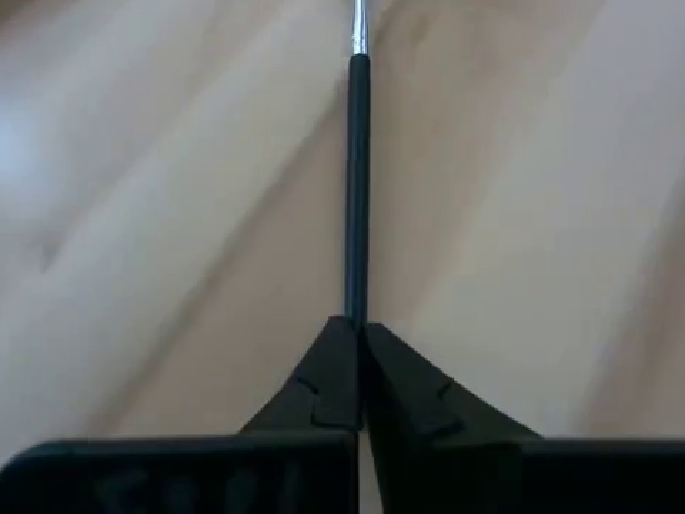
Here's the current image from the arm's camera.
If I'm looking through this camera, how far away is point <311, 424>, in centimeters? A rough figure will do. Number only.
6
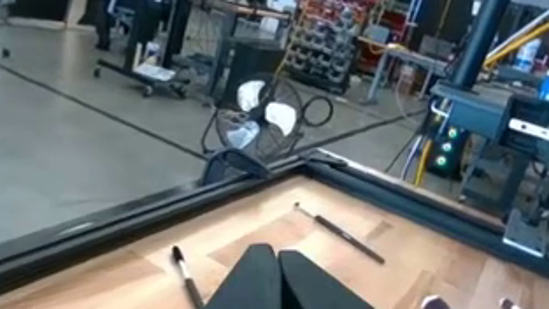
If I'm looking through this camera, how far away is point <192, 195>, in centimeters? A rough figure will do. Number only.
46
